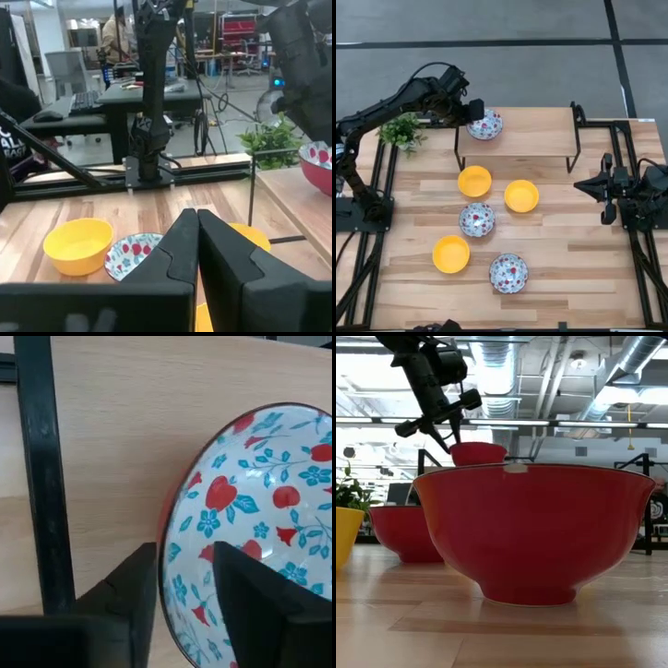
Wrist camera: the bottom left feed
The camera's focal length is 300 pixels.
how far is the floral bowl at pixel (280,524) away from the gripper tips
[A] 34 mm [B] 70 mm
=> [B] 70 mm
